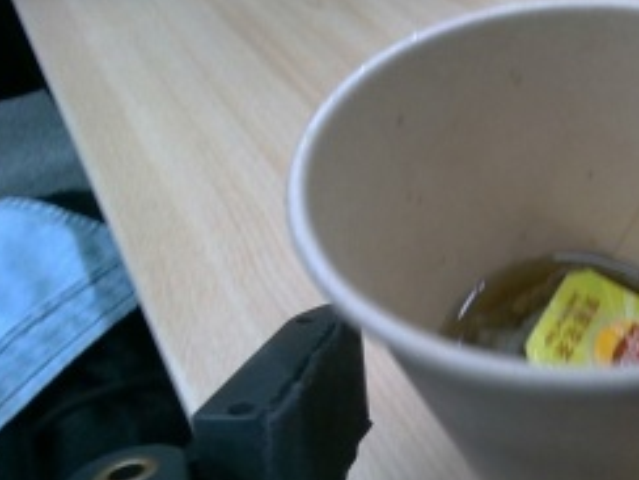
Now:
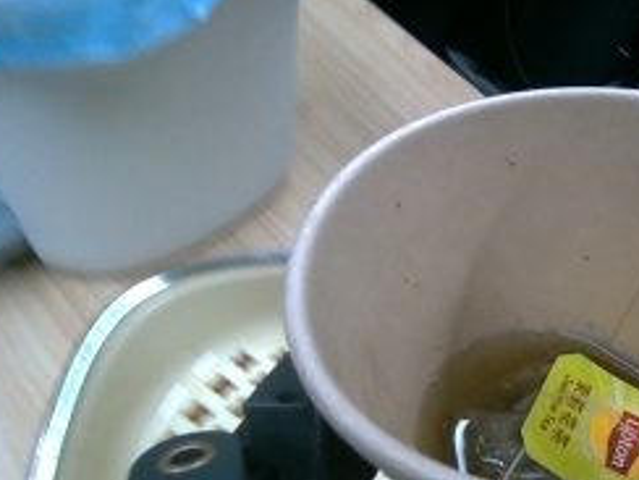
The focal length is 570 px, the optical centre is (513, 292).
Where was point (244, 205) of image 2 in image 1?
out of view
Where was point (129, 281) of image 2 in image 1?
out of view
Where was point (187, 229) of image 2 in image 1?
out of view
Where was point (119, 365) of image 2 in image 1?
out of view
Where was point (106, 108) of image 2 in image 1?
out of view
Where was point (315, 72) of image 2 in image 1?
out of view
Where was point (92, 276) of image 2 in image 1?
out of view
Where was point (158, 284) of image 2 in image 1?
out of view
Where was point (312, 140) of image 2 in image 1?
out of view
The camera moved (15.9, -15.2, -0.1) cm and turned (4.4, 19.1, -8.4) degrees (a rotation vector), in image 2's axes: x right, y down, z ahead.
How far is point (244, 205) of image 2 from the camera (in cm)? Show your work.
In image 1: out of view, so can't triangulate
Depth ≈ 36.0 cm
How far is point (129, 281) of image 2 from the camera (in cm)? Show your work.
In image 1: out of view, so can't triangulate
Depth ≈ 31.1 cm
